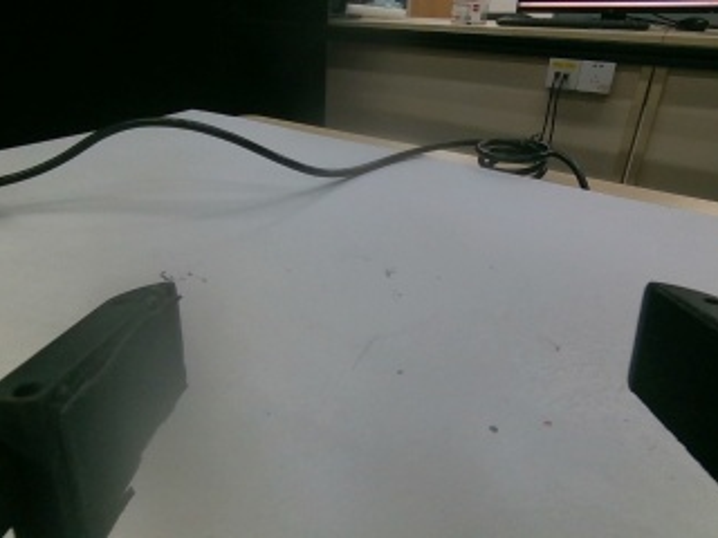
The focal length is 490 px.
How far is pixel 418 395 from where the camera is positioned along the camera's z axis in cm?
20.2

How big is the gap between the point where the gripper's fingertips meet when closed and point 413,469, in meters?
0.087

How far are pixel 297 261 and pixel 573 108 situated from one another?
1.387 m

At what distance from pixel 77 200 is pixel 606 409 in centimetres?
39.1

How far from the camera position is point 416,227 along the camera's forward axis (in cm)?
34.5

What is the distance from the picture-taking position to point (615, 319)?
24.9 cm

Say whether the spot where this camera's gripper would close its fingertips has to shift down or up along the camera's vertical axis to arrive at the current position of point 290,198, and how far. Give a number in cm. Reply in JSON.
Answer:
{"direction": "up", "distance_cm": 6.3}

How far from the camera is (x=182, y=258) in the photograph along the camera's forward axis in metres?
0.304

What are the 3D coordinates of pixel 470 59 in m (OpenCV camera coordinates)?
(0.346, -0.653, 1.511)

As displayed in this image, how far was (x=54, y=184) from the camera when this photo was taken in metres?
0.419

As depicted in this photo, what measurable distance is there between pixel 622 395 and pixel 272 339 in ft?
0.511

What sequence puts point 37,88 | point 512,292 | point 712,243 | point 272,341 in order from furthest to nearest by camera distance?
point 37,88, point 712,243, point 512,292, point 272,341

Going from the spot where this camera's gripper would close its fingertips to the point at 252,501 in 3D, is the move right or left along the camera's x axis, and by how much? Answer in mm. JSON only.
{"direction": "left", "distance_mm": 45}

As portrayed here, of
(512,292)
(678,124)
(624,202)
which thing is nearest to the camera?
(512,292)

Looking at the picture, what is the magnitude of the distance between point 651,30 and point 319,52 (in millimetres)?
902

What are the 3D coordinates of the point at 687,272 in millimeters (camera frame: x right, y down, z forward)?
(200, 2, 293)

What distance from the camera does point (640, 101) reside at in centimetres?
133.2

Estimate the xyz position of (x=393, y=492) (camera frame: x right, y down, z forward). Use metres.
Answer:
(0.012, 0.075, 0.163)

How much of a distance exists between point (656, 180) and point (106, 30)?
1.445 m

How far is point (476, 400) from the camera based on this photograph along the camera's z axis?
0.200 m

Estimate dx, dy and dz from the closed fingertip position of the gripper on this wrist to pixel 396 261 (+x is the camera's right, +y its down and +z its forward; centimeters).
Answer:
(1.3, -1.1, 19.1)

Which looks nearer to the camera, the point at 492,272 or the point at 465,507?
the point at 465,507

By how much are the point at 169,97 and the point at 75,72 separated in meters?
0.199

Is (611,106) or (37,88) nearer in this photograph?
(37,88)

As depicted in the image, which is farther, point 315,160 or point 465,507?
point 315,160

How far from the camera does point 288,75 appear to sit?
1354 mm

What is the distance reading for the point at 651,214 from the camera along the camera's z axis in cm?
37.2
